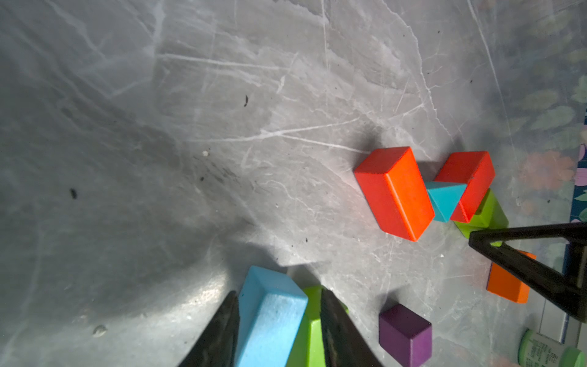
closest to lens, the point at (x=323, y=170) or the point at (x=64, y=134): the point at (x=64, y=134)
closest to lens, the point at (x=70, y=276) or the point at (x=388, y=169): the point at (x=70, y=276)
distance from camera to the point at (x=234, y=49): 4.5 inches
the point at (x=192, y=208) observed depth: 4.4 inches
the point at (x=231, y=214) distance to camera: 4.7 inches
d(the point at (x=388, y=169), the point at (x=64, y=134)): 6.6 inches
